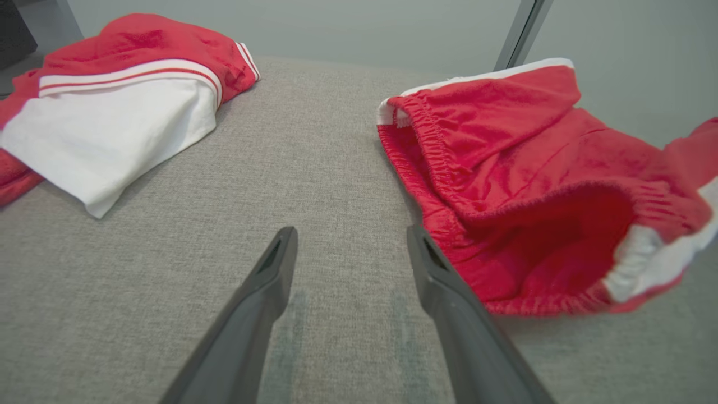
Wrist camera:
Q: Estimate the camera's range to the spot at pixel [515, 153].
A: I'd estimate 18.7 centimeters.
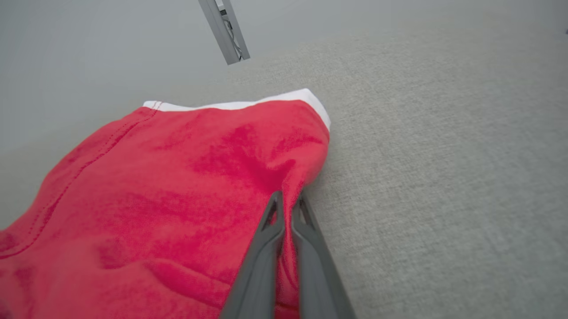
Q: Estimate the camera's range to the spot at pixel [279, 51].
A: I'd estimate 30.8 centimeters.
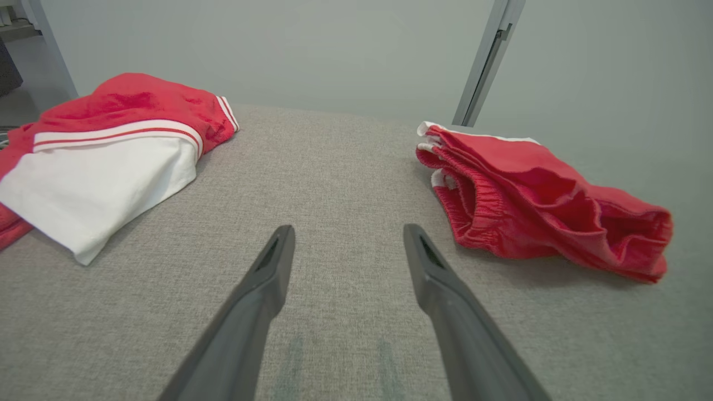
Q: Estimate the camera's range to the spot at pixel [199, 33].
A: I'd estimate 57.3 centimeters.
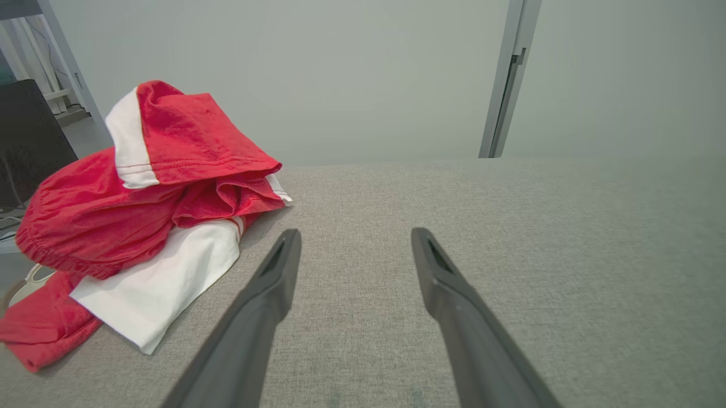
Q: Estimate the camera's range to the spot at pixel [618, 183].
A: I'd estimate 34.5 centimeters.
